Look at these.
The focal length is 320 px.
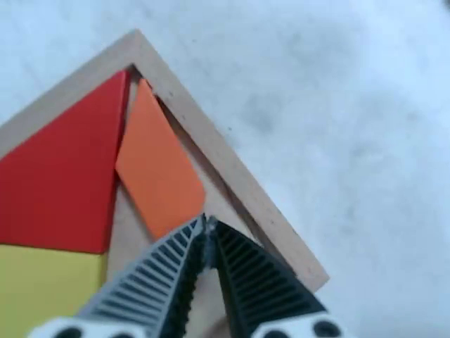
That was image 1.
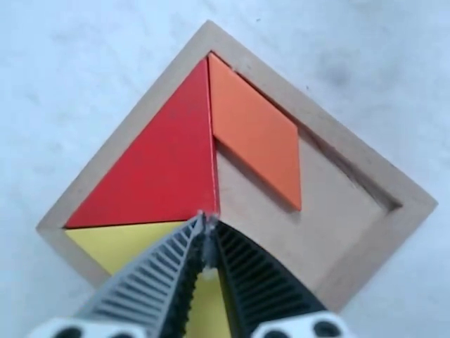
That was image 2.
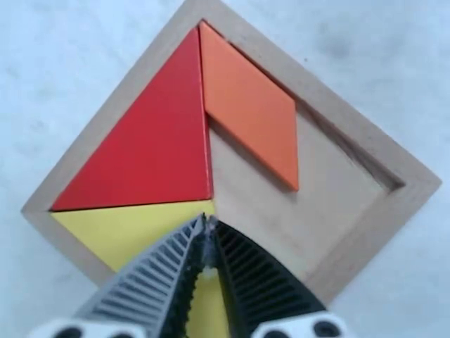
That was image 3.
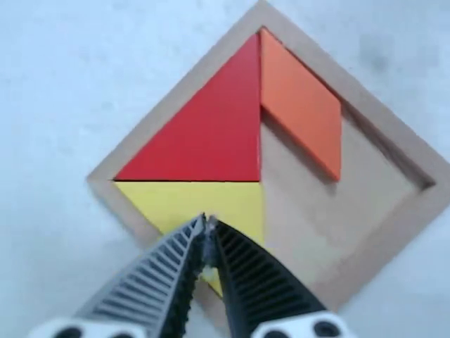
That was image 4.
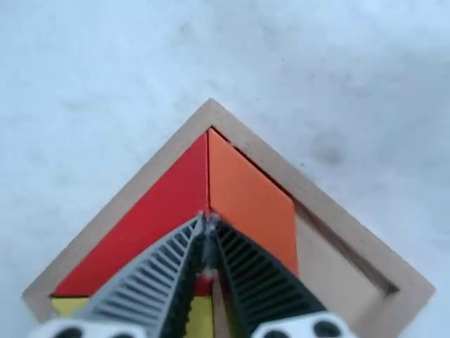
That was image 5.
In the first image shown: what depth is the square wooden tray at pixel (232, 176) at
approximately 11.6 centimeters
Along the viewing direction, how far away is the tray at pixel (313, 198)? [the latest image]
approximately 12.5 centimeters
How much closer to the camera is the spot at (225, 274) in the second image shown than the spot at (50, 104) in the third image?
3.2 centimeters
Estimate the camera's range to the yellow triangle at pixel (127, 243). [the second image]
approximately 12.8 centimeters
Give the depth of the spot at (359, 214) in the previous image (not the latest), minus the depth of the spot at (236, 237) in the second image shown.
2.2 centimeters
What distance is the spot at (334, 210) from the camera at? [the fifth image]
approximately 12.4 centimeters
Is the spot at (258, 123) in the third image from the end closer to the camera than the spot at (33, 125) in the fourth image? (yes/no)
yes
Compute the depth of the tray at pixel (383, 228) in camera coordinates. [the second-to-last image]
approximately 13.1 centimeters
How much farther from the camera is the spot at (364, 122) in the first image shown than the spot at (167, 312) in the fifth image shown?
3.8 centimeters
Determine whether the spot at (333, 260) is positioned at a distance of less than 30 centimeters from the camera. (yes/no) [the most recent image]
yes
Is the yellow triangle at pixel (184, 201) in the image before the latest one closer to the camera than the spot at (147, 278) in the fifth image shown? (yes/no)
no
